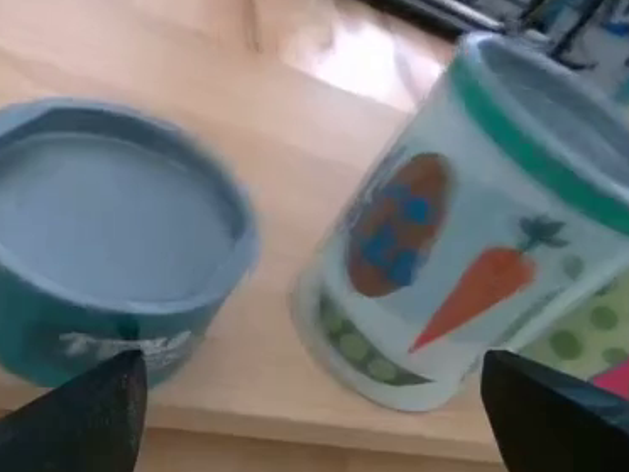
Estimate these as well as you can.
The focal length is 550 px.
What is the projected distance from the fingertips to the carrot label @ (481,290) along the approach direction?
around 1.7 cm
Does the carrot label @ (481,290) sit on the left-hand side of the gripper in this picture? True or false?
false
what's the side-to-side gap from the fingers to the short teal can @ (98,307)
left: 4.2 cm
